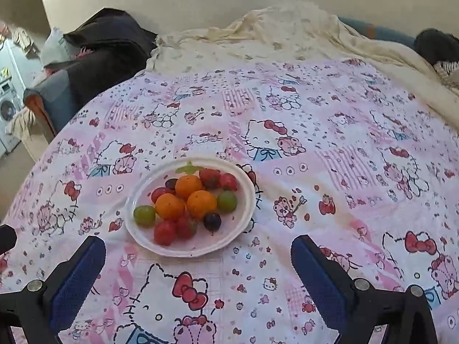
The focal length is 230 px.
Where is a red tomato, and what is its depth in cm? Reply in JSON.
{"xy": [165, 231], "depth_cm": 28.9}
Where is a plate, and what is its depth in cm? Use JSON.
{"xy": [234, 223], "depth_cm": 30.9}
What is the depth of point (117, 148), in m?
0.490
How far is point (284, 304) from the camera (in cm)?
19.9
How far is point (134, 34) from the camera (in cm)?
110.4
